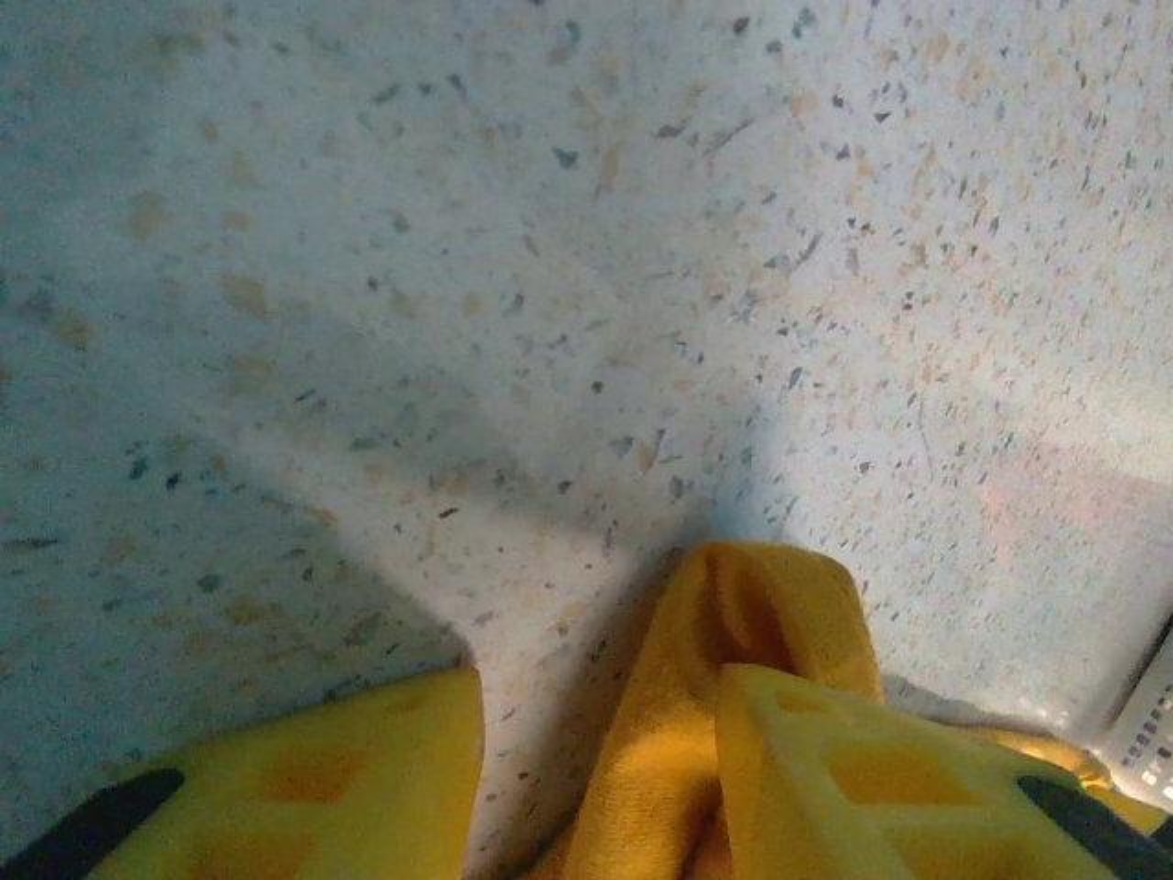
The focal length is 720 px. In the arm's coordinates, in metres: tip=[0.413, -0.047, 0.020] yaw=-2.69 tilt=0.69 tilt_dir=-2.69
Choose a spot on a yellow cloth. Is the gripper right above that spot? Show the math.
Yellow cloth: pixel (776, 605)
Going straight down, the gripper lands at: (555, 663)
Error right in the image ≈ 0.024 m
Error up in the image ≈ 0.010 m
Image right, in the arm's axes = (cos(yaw), sin(yaw)) = (cos(-2.69), sin(-2.69)) = (-0.900, -0.436)
Image up, in the arm's axes = (-sin(yaw), cos(yaw)) = (0.436, -0.900)
Move = error right × image right + error up × image up = 0.024 × (-0.900, -0.436) + 0.010 × (0.436, -0.900) = (-0.017, -0.019) m
New position = tip + move = (0.413, -0.047) + (-0.017, -0.019) = (0.396, -0.066) m
Distance to move = √((-0.017)² + (-0.019)²) = 0.025 m
Lined up (within 0.02 m)? 0.025 ≥ 0.02, so no
